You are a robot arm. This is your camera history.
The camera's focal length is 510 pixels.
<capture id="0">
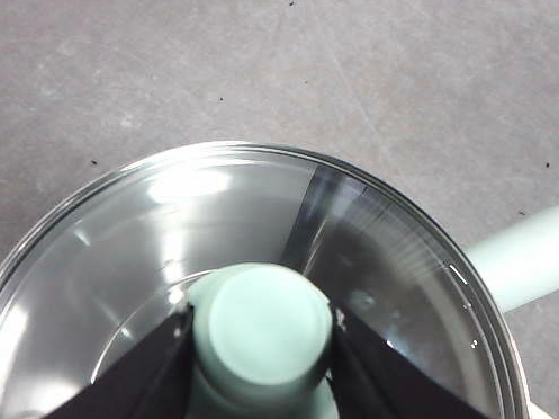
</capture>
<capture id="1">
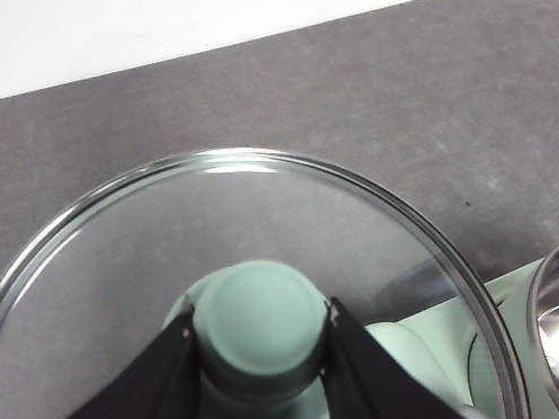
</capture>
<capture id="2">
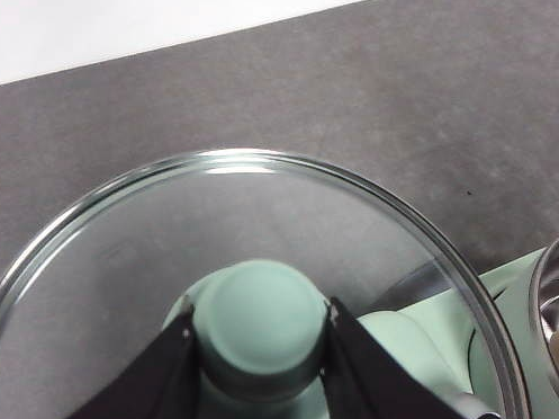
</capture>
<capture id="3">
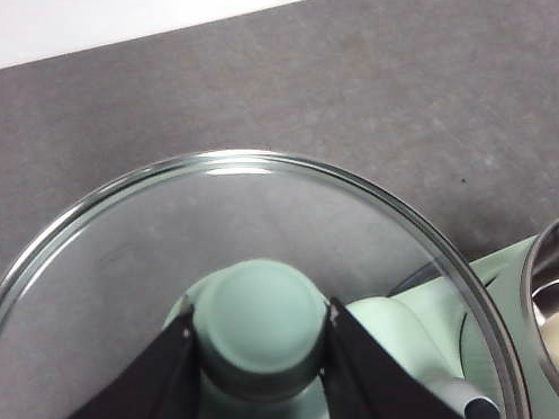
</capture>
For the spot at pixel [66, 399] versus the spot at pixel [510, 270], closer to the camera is the spot at pixel [66, 399].
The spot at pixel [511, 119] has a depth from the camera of 536 mm.
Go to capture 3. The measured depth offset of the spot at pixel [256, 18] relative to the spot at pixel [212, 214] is 406 mm.
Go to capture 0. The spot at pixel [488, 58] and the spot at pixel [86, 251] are 393 mm apart.
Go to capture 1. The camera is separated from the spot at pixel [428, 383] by 304 mm.
